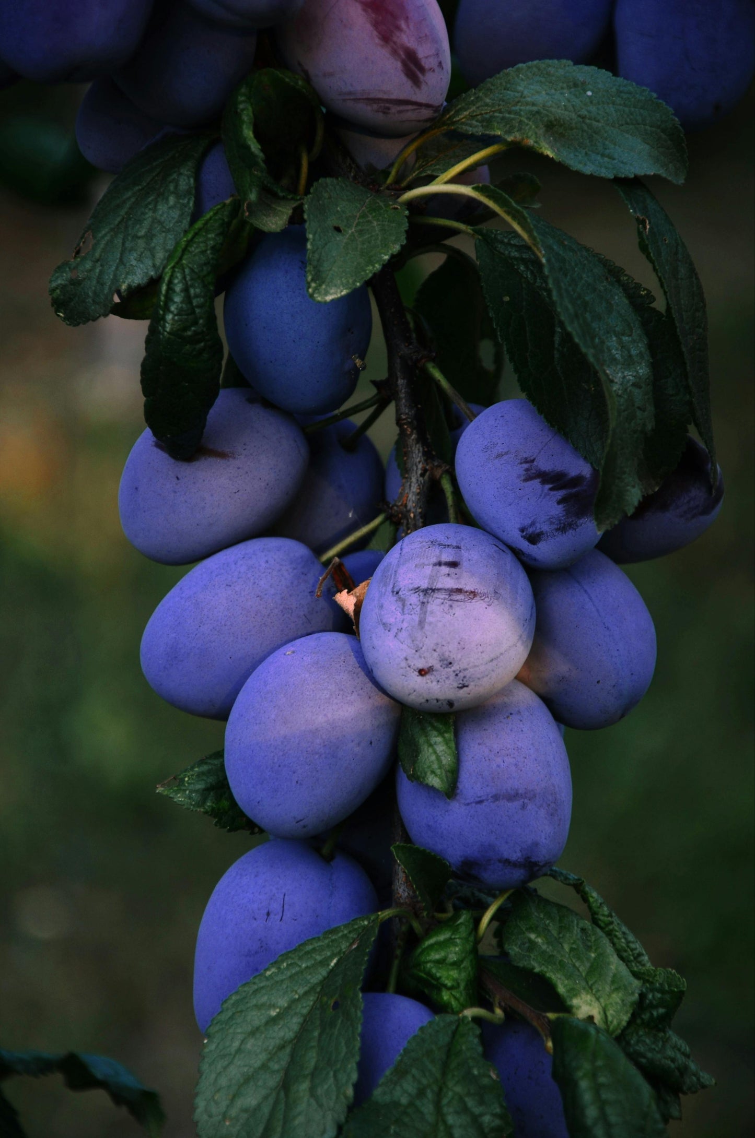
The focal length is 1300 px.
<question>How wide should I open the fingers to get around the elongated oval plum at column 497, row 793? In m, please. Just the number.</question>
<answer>0.038</answer>
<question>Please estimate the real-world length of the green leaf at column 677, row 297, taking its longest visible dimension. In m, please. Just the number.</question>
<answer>0.065</answer>
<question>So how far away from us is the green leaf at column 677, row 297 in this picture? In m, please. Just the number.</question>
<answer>0.276</answer>
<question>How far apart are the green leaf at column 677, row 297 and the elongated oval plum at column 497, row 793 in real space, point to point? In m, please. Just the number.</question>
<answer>0.112</answer>
